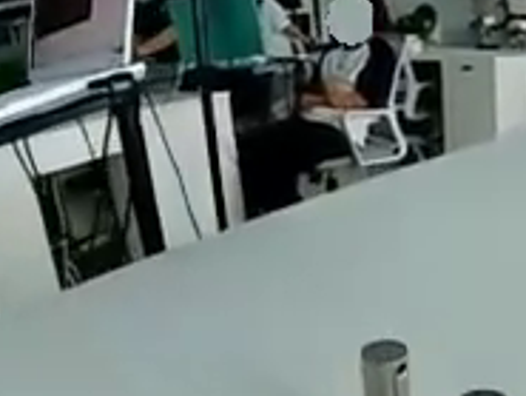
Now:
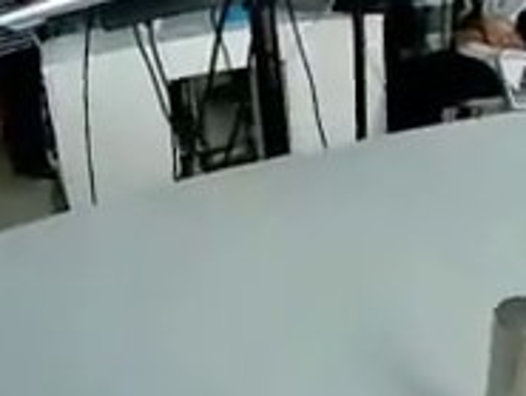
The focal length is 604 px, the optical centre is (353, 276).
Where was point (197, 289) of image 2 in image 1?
[125, 373]
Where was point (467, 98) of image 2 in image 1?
[317, 161]
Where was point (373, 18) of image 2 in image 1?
[220, 95]
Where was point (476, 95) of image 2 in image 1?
[325, 157]
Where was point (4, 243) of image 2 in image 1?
out of view
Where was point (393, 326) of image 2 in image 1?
[288, 379]
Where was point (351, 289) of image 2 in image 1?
[249, 356]
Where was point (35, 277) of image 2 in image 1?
out of view
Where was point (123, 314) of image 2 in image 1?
out of view
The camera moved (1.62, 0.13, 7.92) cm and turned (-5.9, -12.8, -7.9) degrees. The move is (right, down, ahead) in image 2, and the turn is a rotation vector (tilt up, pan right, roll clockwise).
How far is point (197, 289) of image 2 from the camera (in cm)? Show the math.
In image 1: (125, 373)
Lens distortion: too large to triangulate
Depth by eye ≈ 31.0 cm
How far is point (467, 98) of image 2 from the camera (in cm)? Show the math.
In image 1: (317, 161)
Lens distortion: too large to triangulate
Depth by eye ≈ 223.4 cm
